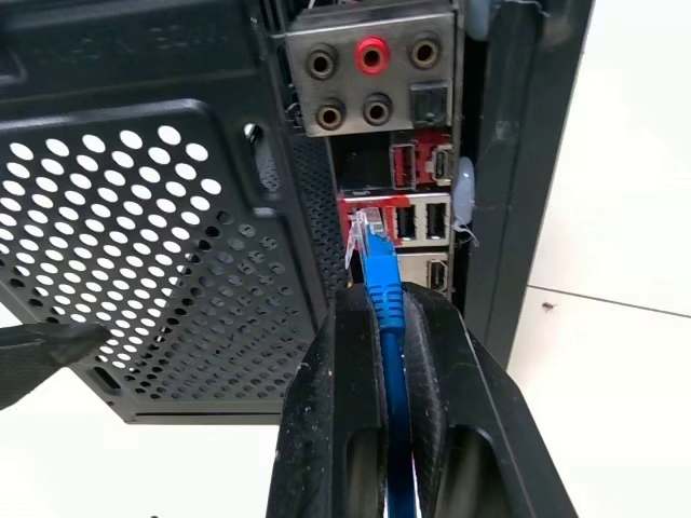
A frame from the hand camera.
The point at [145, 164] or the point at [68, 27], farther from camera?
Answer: The point at [145, 164]
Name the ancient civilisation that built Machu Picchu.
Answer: The Inca
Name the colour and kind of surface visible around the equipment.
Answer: A plain white surface
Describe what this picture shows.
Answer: A black gripper holds a blue network cable by its plug end near the ports on the back of a black computer case.
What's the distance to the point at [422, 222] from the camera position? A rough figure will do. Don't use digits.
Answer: Five inches
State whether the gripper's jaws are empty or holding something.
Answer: The jaws are holding a cable.
